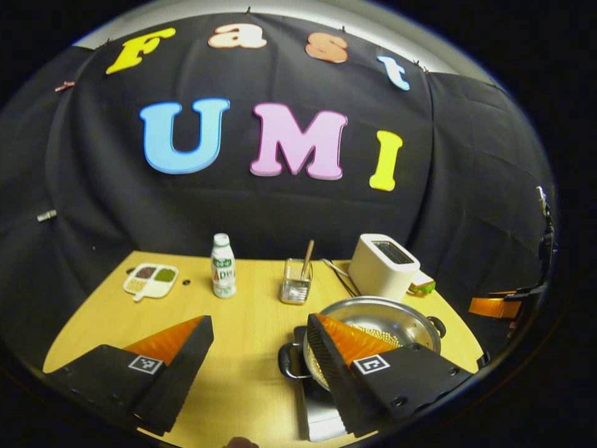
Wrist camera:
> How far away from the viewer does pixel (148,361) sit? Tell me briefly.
About 5.2 cm.
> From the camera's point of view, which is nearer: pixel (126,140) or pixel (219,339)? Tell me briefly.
It looks like pixel (219,339) is nearer.
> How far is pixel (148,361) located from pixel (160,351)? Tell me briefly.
I'd say 1.7 cm.
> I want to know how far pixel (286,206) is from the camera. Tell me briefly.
The depth is 74.5 cm.
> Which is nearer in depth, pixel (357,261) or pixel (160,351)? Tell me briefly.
Pixel (160,351) is in front.
